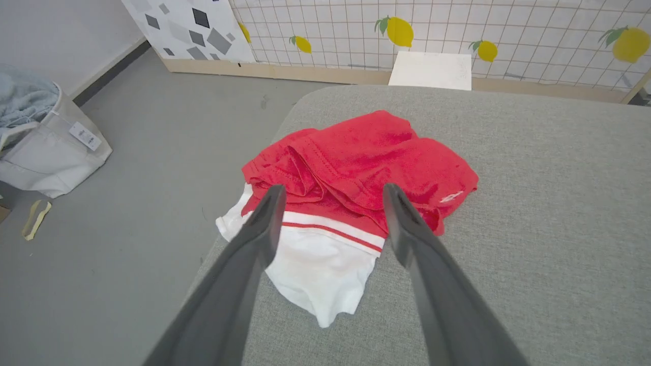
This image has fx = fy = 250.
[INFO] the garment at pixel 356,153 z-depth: 22.8 centimeters
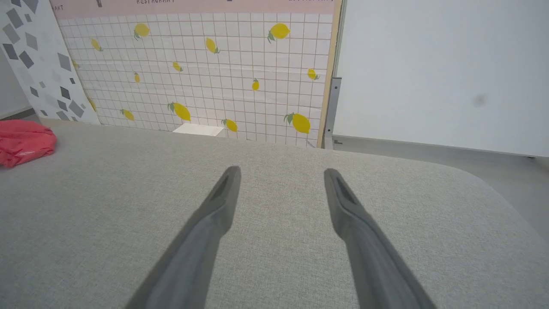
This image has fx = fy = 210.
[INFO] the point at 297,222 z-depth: 27.2 centimeters
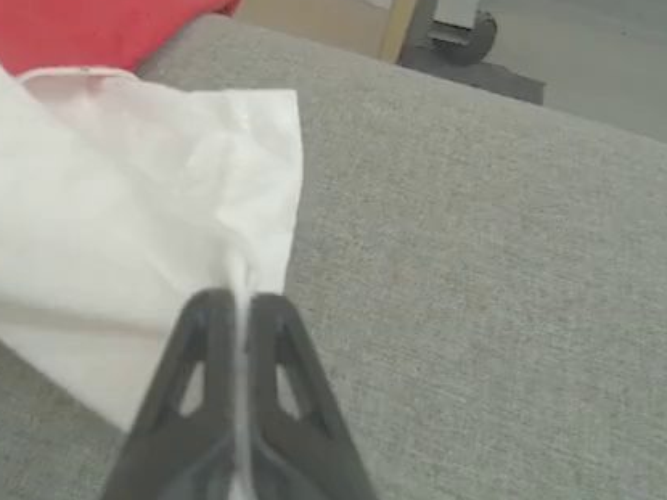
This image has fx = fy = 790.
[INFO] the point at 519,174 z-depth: 26.0 centimeters
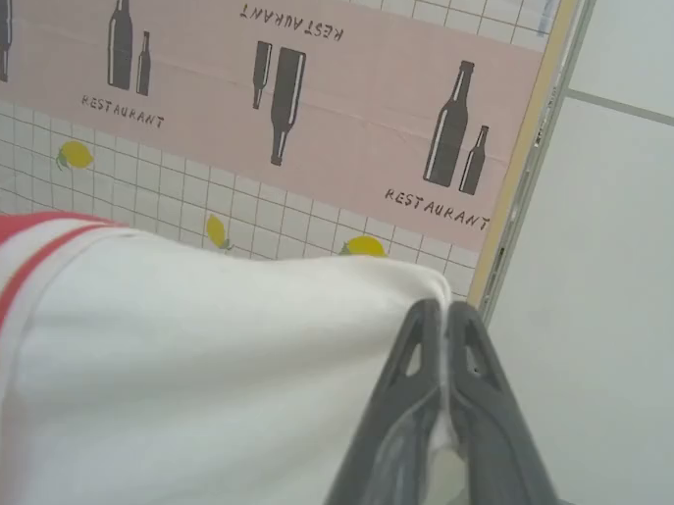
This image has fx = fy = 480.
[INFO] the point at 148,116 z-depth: 91.5 centimeters
